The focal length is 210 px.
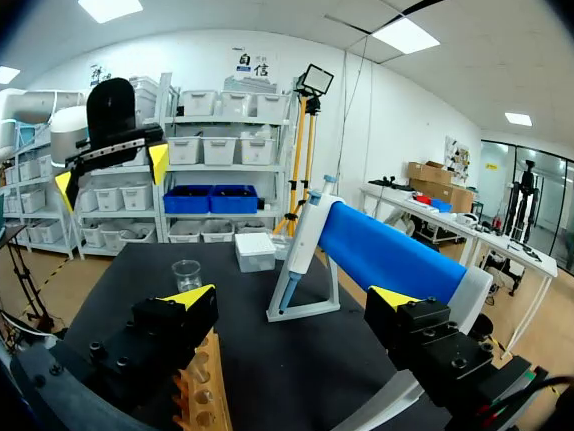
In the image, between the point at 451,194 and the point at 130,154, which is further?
the point at 451,194

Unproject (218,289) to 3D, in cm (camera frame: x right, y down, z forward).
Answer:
(-17.2, 18.5, 48.7)

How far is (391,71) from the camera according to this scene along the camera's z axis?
237.6 cm

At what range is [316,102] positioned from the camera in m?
1.734

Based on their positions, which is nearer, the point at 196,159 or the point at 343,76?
the point at 196,159

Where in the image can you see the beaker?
(186,275)

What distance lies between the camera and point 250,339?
347 mm

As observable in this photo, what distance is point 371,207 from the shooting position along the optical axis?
2.829m

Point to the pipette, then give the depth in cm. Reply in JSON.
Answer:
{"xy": [303, 243], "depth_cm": 28.9}

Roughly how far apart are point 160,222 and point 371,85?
3079 mm

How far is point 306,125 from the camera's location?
7.423 feet

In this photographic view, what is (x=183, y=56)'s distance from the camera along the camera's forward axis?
1.668 metres

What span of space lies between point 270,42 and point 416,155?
2784 millimetres

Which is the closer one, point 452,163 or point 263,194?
point 263,194

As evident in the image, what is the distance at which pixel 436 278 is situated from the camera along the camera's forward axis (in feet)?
0.407

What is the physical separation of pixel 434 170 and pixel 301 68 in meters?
2.423

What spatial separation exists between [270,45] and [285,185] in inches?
68.82

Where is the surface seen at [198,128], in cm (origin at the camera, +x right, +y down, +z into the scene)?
(-90.9, -88.5, 189.2)

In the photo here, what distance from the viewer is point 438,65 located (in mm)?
1721
